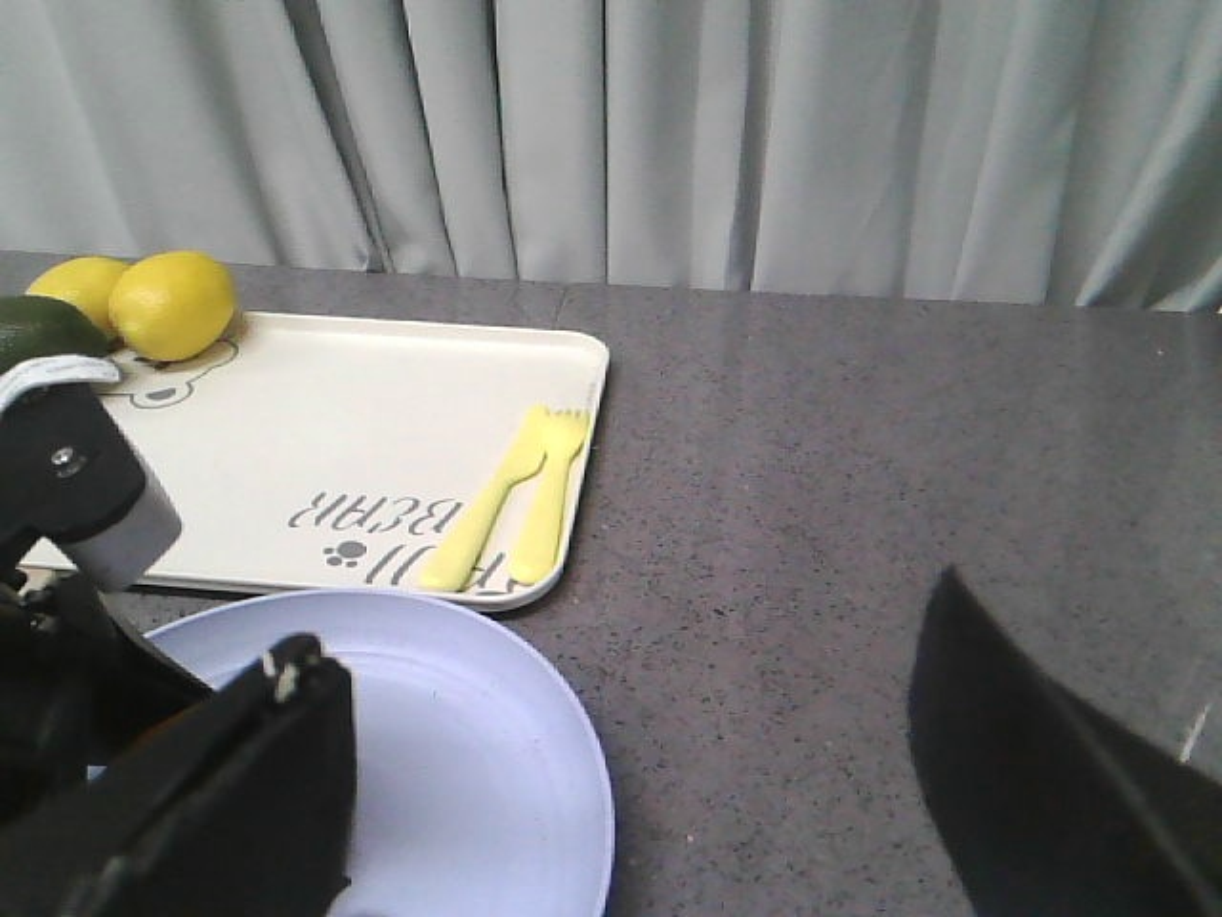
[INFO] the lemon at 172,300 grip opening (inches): 2.9
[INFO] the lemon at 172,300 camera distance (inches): 22.6
